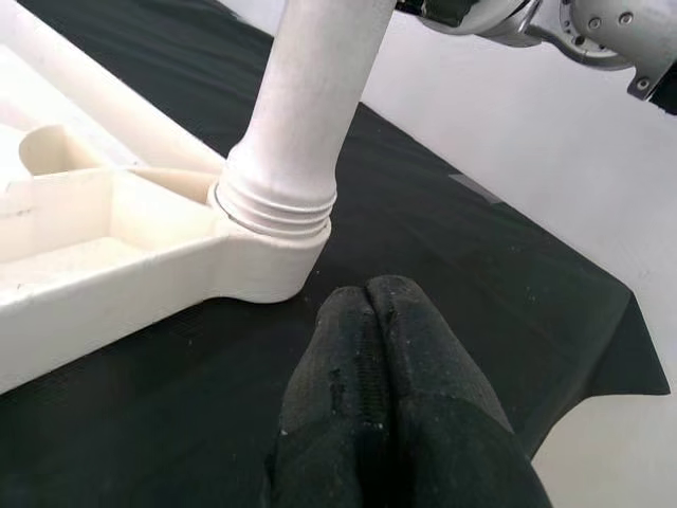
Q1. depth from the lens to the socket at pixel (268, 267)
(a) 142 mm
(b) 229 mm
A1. (b)

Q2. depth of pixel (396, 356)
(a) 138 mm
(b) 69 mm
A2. (b)

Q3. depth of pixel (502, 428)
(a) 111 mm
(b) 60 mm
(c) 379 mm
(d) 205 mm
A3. (b)

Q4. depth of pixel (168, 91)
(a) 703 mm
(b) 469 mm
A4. (b)

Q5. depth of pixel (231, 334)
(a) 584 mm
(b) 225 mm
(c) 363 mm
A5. (b)

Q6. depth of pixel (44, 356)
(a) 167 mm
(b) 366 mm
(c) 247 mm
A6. (a)

